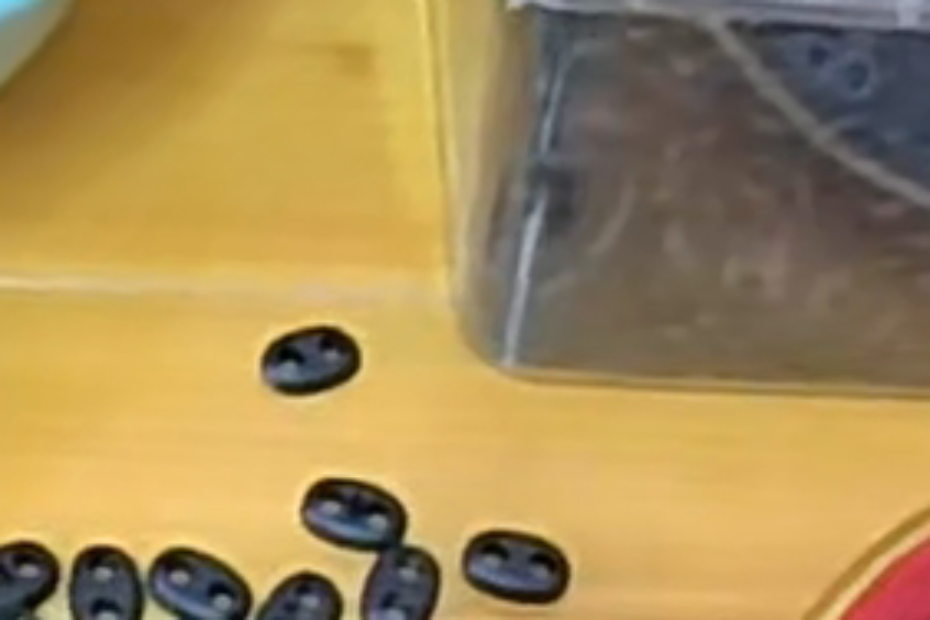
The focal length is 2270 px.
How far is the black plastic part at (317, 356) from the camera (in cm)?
50.6
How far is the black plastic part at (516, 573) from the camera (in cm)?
47.9
